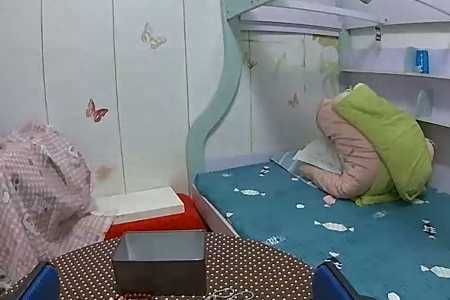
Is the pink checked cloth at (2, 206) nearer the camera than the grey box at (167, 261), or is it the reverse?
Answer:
The grey box
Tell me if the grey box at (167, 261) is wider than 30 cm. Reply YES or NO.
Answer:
NO
